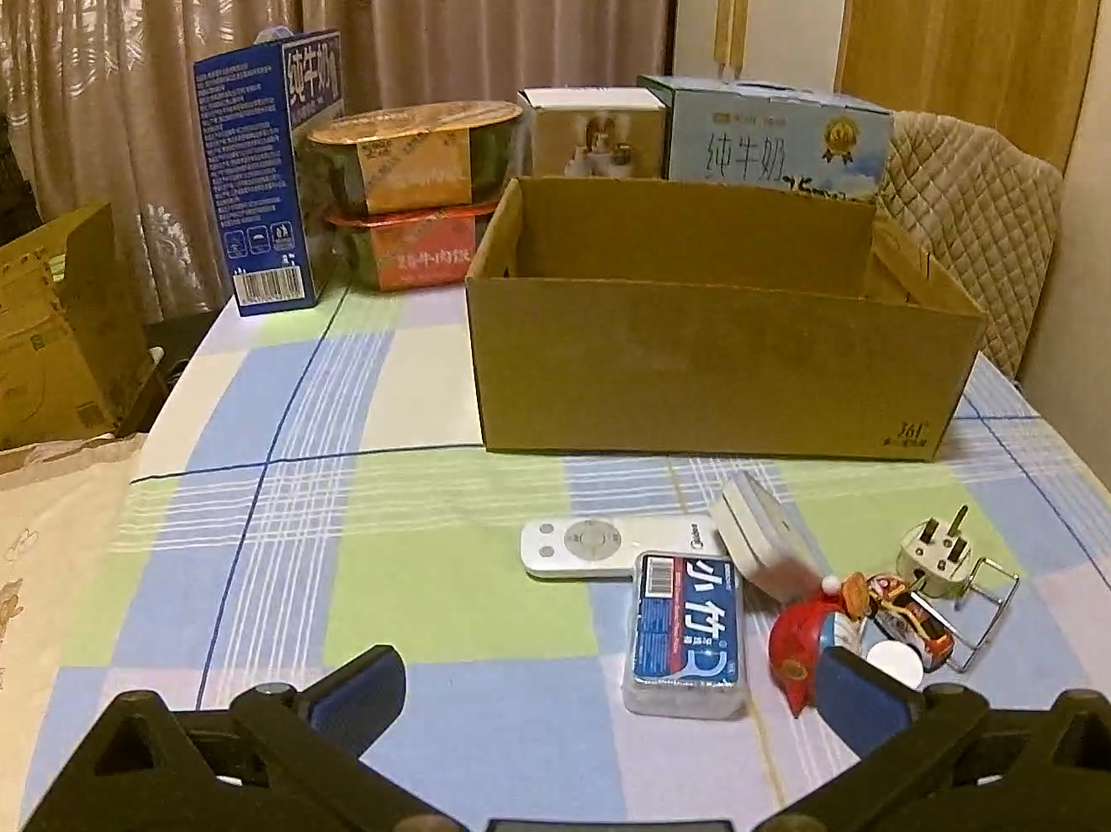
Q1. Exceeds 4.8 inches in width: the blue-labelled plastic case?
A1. No.

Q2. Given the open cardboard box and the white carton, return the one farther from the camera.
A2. The white carton.

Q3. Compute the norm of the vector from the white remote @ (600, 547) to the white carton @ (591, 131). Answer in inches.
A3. 16 inches.

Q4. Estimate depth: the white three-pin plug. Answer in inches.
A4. 14 inches.

